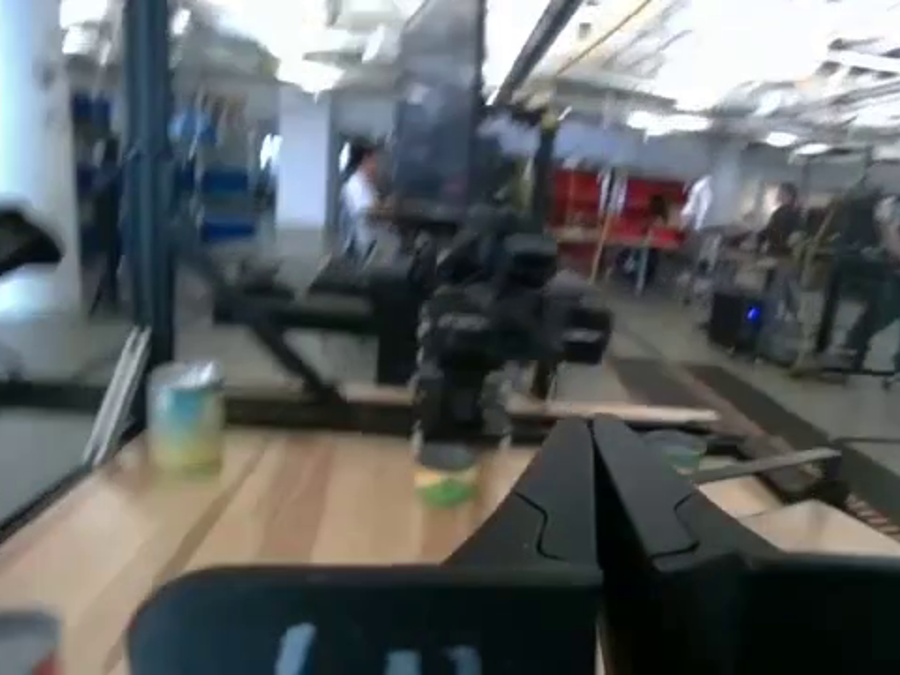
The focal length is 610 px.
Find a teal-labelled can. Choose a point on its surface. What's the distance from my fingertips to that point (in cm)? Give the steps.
Where the fingertips would meet: at (577, 444), depth ≈ 10.9 cm
Teal-labelled can: at (184, 434), depth ≈ 58.3 cm
Forward = object depth - fingertip depth = 58.3 - 10.9 = 47.4 cm
Right of the fingertips ≈ -33.2 cm
Down from the fingertips ≈ 7.1 cm
Distance = sqrt(forward^2 + right^2 + down^2) = sqrt(47.4^2 + (-33.2)^2 + 7.1^2) = 58.3 cm
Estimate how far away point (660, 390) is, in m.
3.616
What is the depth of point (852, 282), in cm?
457.8
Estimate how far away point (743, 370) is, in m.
4.257
